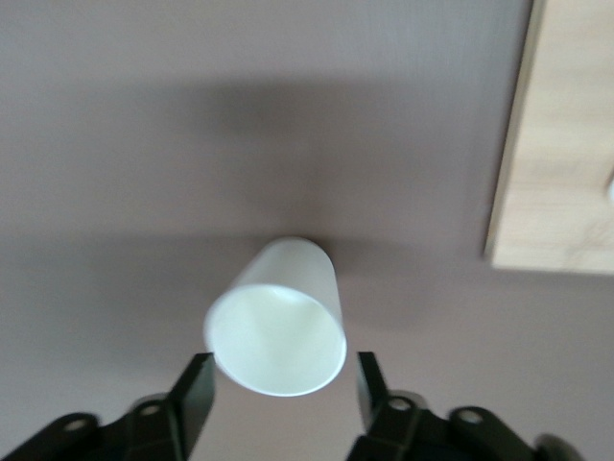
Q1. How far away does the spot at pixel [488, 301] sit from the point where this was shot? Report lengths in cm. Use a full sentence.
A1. The distance between the lens and the spot at pixel [488, 301] is 27.5 centimeters.

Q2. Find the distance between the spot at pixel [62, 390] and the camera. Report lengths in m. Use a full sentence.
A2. From the viewpoint of this photo, the spot at pixel [62, 390] is 0.367 meters away.

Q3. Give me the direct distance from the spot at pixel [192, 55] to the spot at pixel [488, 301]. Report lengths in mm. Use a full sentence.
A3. Measured in 3D, the distance from the spot at pixel [192, 55] to the spot at pixel [488, 301] is 266 millimeters.

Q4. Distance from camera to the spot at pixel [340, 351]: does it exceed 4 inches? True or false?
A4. true

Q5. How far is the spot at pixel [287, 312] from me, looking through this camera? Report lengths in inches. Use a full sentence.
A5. The spot at pixel [287, 312] appears at a camera distance of 11.1 inches.

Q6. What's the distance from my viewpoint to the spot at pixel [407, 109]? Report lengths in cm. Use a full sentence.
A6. Looking through the camera, the spot at pixel [407, 109] is about 22.8 centimeters away.

